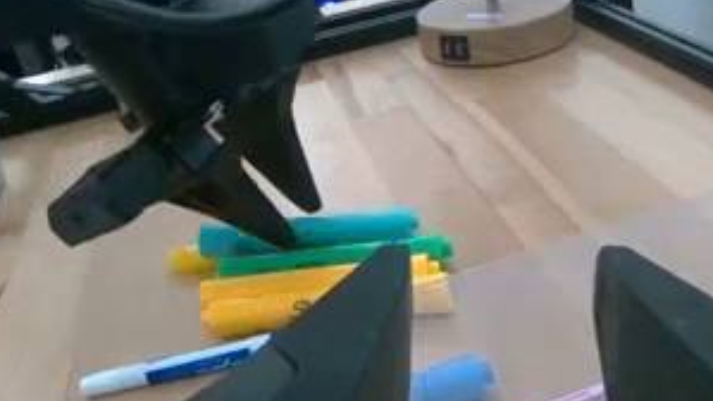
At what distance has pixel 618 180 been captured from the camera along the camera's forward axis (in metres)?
0.445

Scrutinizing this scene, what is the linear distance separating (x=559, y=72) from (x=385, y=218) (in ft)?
0.896

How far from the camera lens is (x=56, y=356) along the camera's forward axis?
1.363 feet

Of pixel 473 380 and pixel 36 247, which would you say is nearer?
pixel 473 380

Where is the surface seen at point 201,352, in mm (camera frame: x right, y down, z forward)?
(-75, 74, 392)

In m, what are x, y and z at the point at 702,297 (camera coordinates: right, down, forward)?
(0.039, 0.011, 0.086)

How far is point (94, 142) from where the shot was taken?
27.61 inches

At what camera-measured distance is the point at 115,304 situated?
17.76 inches

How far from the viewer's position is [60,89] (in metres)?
0.761

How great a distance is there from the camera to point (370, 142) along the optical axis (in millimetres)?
568

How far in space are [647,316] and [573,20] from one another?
62.8cm

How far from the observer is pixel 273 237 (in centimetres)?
41.3

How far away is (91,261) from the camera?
50.1 cm

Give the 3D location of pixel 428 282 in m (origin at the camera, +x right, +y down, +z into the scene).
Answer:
(0.035, 0.039, 0.376)

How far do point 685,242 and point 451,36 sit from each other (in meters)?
0.343

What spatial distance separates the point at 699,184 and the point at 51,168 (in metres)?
0.503

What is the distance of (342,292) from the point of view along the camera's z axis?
0.298 ft

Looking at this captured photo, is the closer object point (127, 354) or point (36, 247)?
point (127, 354)

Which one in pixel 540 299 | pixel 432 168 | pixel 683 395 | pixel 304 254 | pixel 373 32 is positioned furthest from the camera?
pixel 373 32

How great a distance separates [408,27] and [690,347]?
2.426ft

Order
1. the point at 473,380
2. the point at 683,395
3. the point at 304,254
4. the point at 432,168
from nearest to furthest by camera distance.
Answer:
the point at 683,395
the point at 473,380
the point at 304,254
the point at 432,168

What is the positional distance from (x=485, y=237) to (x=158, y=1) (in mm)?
205
